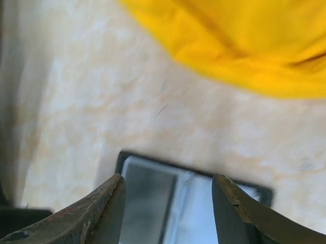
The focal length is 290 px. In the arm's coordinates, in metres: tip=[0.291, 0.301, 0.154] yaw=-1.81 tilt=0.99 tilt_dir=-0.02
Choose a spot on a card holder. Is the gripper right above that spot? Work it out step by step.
Card holder: pixel (191, 211)
Where the gripper would land: (216, 172)
Error right in the picture ≈ -0.023 m
Error up in the picture ≈ -0.037 m
Picture right, in the arm's axes = (cos(yaw), sin(yaw)) = (cos(-1.81), sin(-1.81)) = (-0.237, -0.972)
Picture up, in the arm's axes = (-sin(yaw), cos(yaw)) = (0.972, -0.237)
Move = error right · picture right + error up · picture up = -0.023 · (-0.237, -0.972) + (-0.037) · (0.972, -0.237) = (-0.031, 0.031) m
New position = tip + move = (0.291, 0.301) + (-0.031, 0.031) = (0.260, 0.332) m
Distance to move = √((-0.031)² + 0.031²) = 0.044 m
Lined up (within 0.02 m)? 0.044 ≥ 0.02, so no
